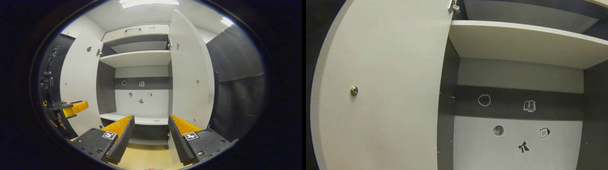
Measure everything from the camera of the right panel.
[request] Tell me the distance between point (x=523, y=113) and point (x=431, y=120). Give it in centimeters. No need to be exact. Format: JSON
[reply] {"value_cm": 32}
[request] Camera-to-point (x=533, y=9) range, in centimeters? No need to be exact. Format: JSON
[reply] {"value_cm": 40}
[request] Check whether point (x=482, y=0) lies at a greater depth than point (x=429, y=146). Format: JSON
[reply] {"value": true}
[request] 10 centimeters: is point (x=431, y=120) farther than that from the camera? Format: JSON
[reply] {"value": true}
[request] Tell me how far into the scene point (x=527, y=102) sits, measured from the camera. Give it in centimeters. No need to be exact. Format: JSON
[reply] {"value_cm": 48}
